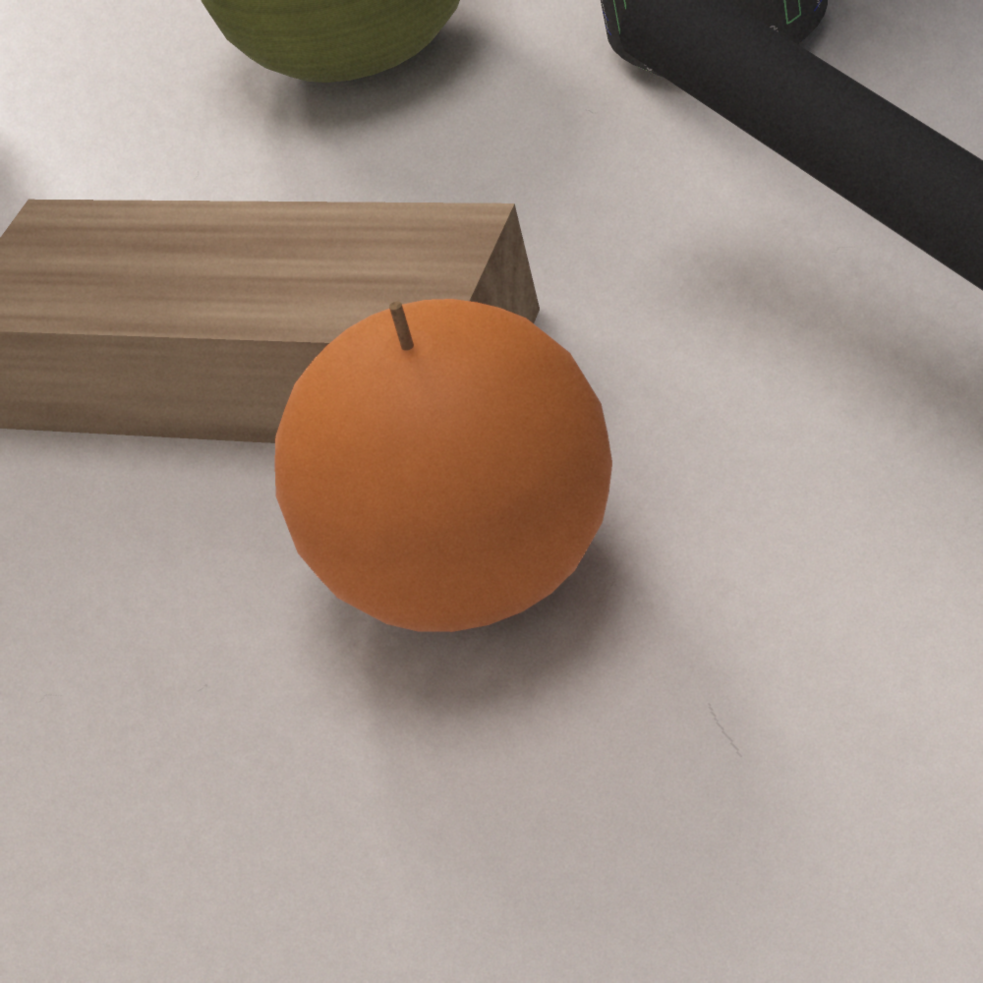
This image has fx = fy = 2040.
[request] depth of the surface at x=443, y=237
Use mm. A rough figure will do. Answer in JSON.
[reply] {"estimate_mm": 474}
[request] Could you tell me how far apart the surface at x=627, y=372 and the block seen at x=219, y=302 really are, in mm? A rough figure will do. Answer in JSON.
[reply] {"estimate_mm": 96}
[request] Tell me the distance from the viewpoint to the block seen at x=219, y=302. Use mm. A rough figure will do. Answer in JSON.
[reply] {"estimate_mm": 473}
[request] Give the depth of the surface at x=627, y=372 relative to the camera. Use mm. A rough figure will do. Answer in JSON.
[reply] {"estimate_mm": 475}
